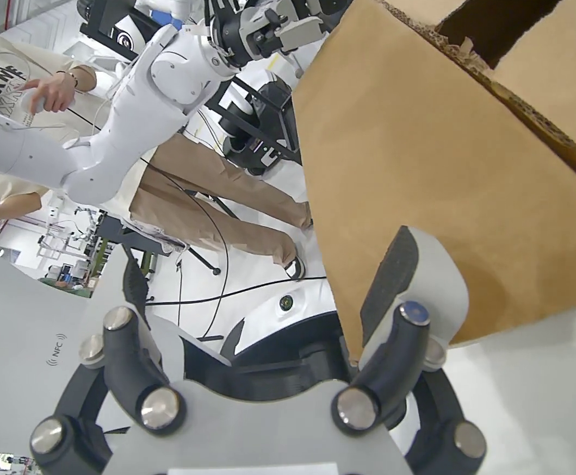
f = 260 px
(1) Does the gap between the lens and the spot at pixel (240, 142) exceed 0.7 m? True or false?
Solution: True.
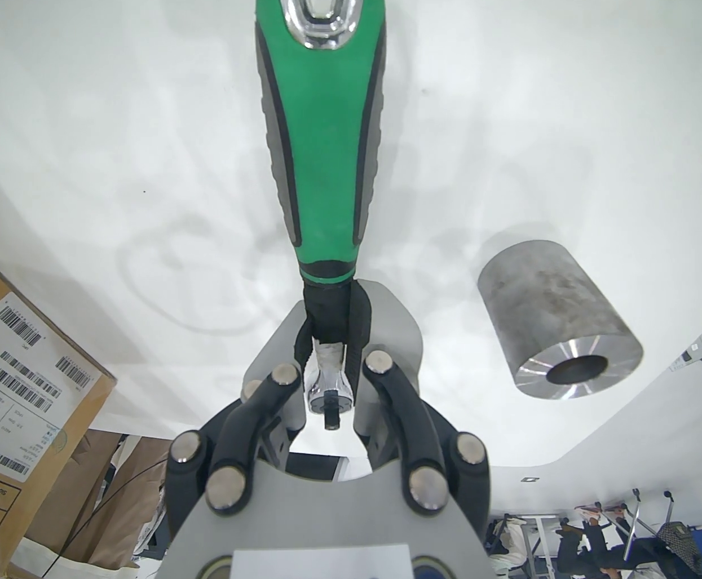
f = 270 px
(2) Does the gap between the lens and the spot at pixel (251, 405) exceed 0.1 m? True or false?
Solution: False.
